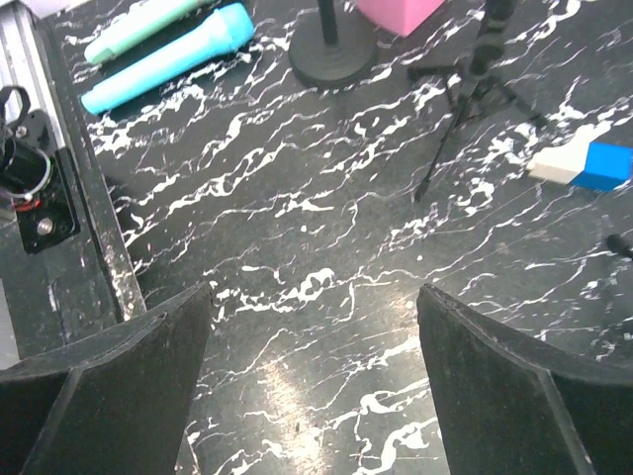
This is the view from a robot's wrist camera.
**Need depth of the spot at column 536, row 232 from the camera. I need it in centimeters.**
38.8 centimeters

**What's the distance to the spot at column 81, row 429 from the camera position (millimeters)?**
67 millimeters

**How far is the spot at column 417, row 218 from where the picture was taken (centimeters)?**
40.9 centimeters

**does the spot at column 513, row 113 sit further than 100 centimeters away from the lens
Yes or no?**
no

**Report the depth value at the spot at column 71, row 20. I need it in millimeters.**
564 millimeters

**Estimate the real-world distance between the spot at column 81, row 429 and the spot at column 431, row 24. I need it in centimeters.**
53.6 centimeters

